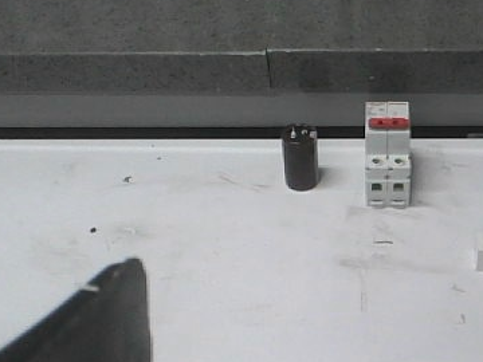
Is the breaker farther from the right or left edge of the photo?
Answer:
left
If a hook dragged the breaker horizontally until it lined up with the picture's centre, would it move right or left?
Answer:
left
